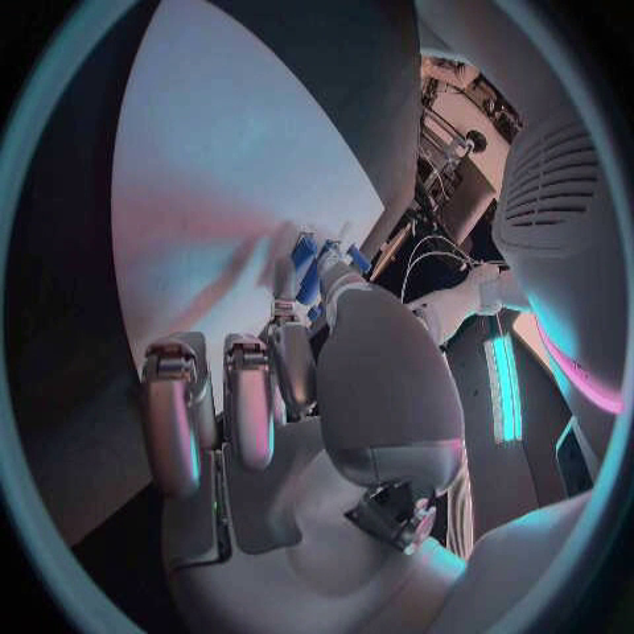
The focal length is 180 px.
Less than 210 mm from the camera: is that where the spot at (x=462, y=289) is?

No

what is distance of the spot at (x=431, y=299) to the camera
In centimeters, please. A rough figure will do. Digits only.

40

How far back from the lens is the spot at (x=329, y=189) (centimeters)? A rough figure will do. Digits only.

13

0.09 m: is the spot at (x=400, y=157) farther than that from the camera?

Yes

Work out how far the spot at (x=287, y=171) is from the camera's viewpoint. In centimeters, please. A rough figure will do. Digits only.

9

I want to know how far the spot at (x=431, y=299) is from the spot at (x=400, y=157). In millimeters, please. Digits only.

301

